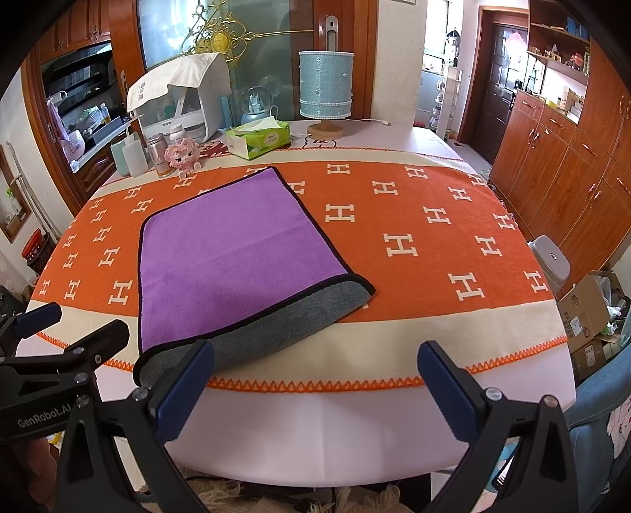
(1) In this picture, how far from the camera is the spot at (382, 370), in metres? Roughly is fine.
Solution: 0.23 metres.
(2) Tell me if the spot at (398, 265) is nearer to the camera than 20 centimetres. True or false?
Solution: False.
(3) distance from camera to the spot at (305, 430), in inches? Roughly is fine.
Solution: 8 inches.
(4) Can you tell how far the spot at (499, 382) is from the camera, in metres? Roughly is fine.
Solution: 0.21 metres.
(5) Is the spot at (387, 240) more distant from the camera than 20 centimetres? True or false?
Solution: True.
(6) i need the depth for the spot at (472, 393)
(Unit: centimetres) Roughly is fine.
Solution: 7 centimetres.
